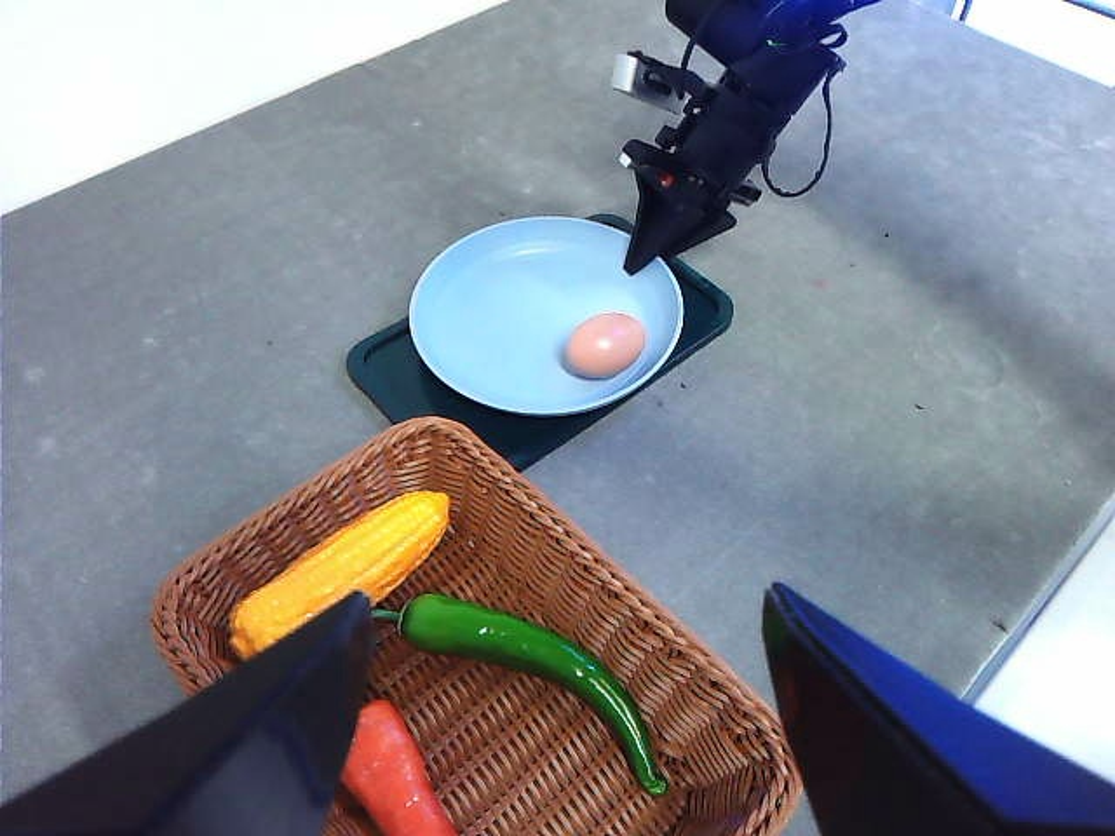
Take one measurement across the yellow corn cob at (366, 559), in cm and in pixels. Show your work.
Actual size ~ 13.6 cm
Edge pixels: (232, 650), (449, 505)
Size in pixels = sqrt((449 - 232)**2 + (650 - 505)**2) = 261 px
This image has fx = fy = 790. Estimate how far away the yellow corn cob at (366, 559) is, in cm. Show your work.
Distance from the camera = focal length * actual size / size in pixels = 790 * 13.6 / 261 = 41.2 cm
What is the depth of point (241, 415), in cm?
56.1
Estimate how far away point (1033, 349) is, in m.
0.61
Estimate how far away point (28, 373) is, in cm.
58.2
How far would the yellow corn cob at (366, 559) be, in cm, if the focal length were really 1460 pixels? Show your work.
Distance from the camera = focal length * actual size / size in pixels = 1460 * 13.6 / 261 = 76.1 cm
